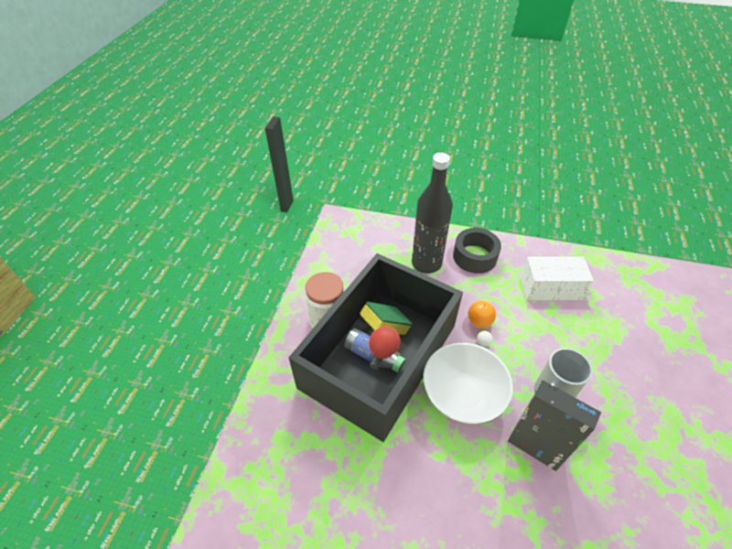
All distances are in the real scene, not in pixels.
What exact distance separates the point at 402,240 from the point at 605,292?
1.601 feet

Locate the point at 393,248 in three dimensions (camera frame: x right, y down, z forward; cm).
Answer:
(7.0, -6.5, 115.9)

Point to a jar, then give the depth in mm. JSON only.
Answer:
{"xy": [322, 294], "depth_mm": 918}

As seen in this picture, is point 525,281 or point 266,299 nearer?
point 525,281

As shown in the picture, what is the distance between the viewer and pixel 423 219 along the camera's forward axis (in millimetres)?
985

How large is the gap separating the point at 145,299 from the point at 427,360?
60.49 inches

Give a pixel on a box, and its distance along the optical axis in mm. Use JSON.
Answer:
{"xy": [554, 425], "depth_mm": 722}

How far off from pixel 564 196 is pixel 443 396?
1.876m

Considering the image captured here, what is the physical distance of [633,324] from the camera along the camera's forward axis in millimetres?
1006

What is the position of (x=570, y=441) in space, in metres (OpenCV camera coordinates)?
(0.318, 0.260, 0.722)

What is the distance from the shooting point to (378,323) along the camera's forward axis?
91.2cm

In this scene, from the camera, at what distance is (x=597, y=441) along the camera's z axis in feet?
2.759

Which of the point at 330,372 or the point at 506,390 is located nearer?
the point at 506,390

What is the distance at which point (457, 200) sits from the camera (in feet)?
7.875

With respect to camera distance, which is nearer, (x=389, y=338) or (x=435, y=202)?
(x=389, y=338)

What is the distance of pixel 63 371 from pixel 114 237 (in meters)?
0.723

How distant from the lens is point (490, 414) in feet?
2.768

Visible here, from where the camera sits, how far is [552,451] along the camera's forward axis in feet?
2.534

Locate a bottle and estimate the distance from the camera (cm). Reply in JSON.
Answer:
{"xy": [433, 220], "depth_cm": 97.4}

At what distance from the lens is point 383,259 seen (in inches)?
38.28
